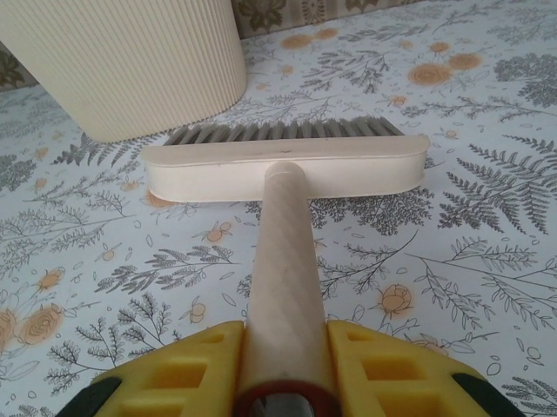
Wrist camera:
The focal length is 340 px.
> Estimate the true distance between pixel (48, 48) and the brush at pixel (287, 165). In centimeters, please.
25.5 cm.
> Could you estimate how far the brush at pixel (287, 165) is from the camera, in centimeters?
16.5 cm.
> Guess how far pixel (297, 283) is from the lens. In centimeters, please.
9.5 cm.
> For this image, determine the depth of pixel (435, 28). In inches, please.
15.8 in.
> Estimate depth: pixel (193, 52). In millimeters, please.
309 mm.
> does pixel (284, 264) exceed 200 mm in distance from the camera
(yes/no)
No.
